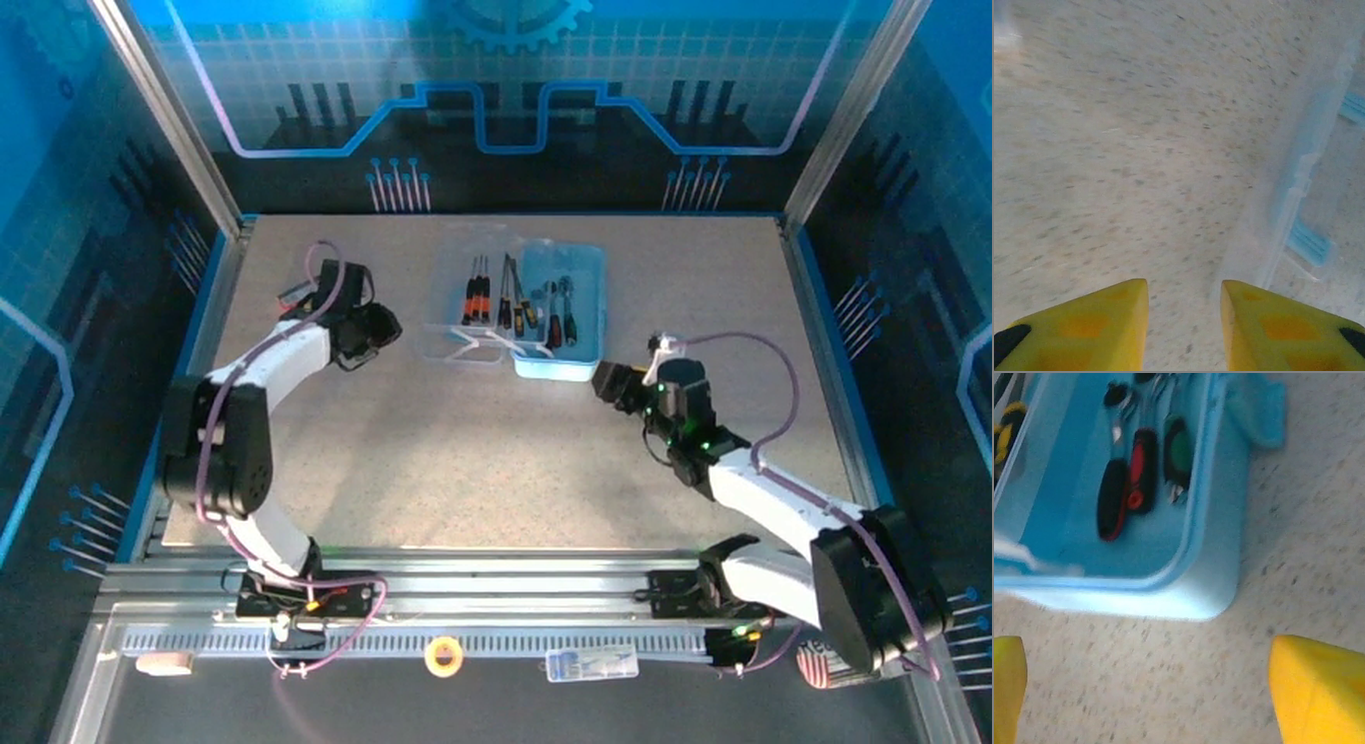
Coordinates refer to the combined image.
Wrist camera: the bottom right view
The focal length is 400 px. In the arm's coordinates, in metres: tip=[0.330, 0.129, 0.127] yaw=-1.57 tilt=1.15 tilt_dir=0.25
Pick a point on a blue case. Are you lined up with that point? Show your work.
Blue case: pixel (1149, 592)
Going straight down, the gripper lands at: (1274, 719)
Offset right in the image: about -0.023 m
Offset up in the image: about 0.039 m
Image right, in the arm's axes = (cos(yaw), sin(yaw)) = (cos(-1.57), sin(-1.57)) = (0.001, -1.000)
Image up, in the arm's axes = (-sin(yaw), cos(yaw)) = (1.000, 0.001)
Move = offset right * image right + offset up * image up = -0.023 * (0.001, -1.000) + 0.039 * (1.000, 0.001) = (0.039, 0.023) m
Goal = tip + move = (0.330, 0.129) + (0.039, 0.023) = (0.369, 0.152) m
Length of the move = sqrt(0.039^2 + 0.023^2) = 0.045 m
Lined up (within 0.02 m)? 0.045 >= 0.02, so no
